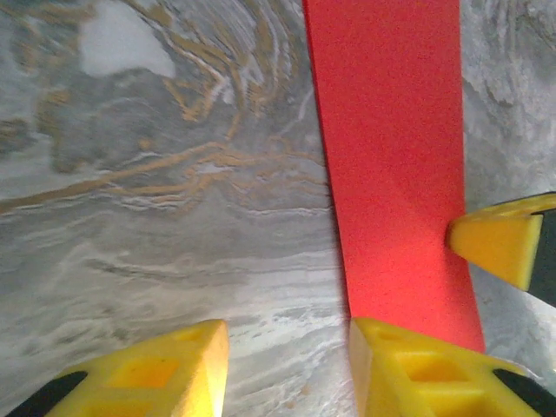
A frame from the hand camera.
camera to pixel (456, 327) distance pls 19.2cm
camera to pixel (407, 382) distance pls 5.9cm
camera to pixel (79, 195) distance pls 8.0cm
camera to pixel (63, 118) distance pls 7.7cm
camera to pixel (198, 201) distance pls 9.7cm
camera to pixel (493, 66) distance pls 19.4cm
